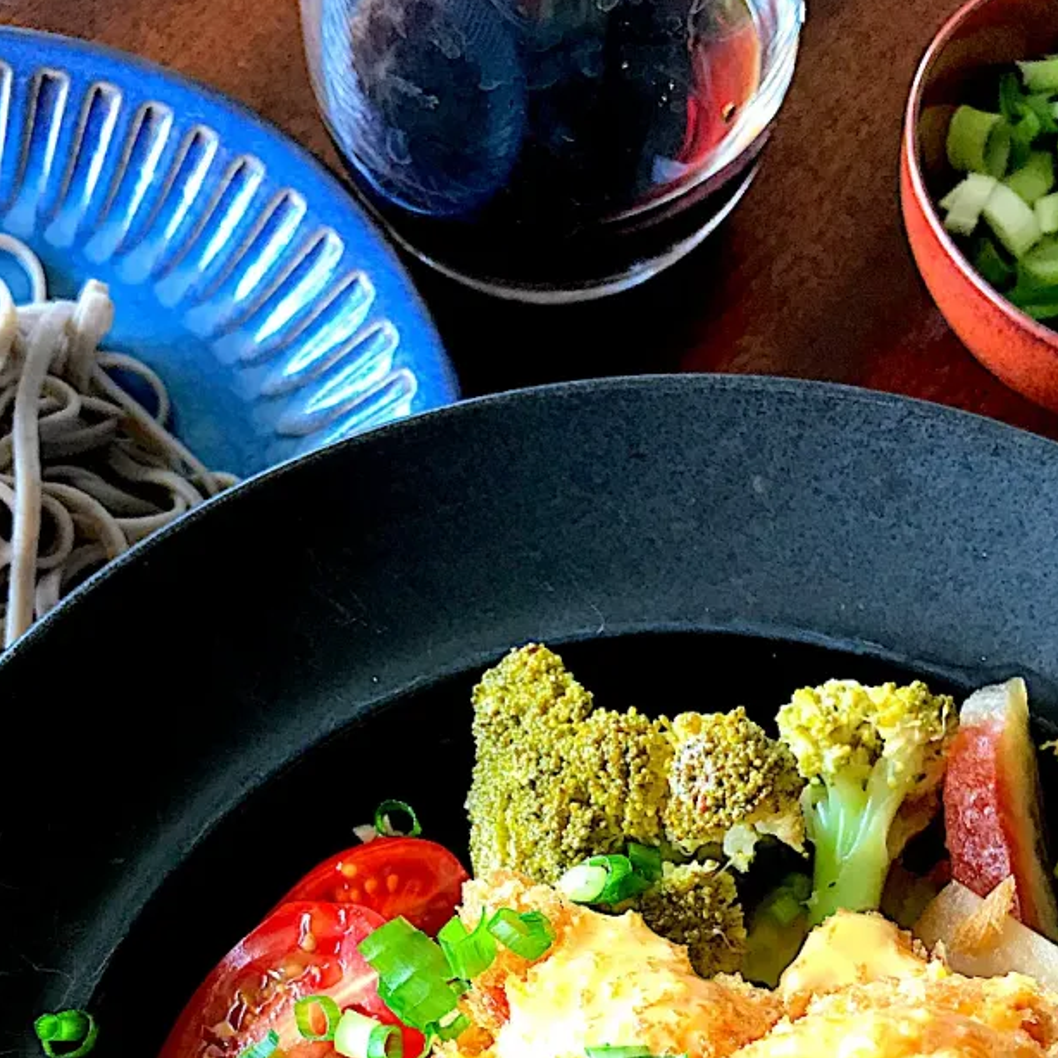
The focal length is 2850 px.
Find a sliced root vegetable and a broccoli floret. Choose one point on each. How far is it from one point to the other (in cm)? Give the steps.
Sliced root vegetable: at (1000, 803), depth ≈ 39.9 cm
Broccoli floret: at (865, 779), depth ≈ 40.6 cm
Offset across the image ≈ 1.8 cm
Depth offset = 40.6 - 39.9 = 0.7 cm
Distance = √(offset across the image² + depth offset²) = √(1.8² + 0.7²) = 1.9 cm
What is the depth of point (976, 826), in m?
0.41
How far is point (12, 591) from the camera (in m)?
0.50
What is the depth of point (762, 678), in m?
0.42
